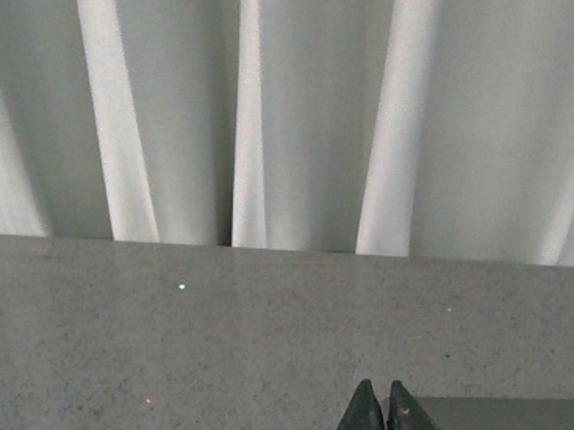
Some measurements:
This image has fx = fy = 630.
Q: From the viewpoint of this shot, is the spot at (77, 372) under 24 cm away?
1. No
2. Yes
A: 1. No
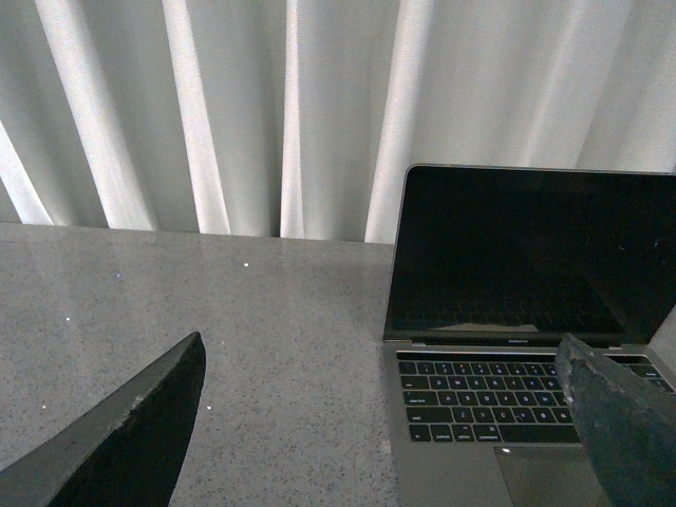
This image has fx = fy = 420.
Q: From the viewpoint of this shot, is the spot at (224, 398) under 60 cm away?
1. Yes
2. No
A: 1. Yes
